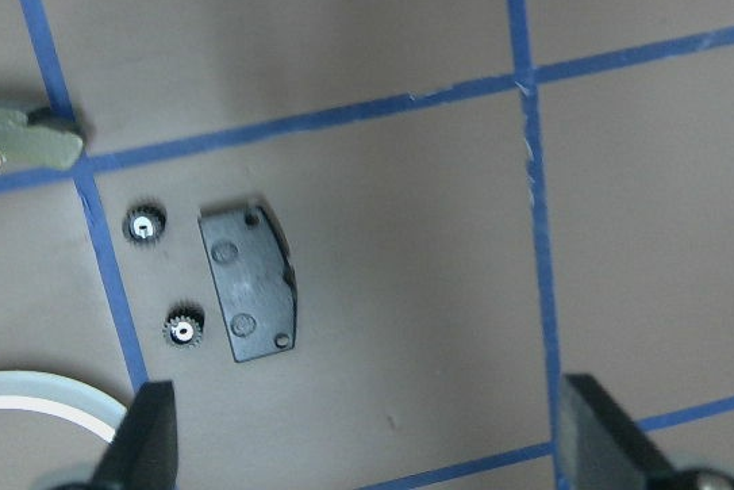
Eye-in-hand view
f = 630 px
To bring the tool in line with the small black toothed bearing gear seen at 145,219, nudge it left.
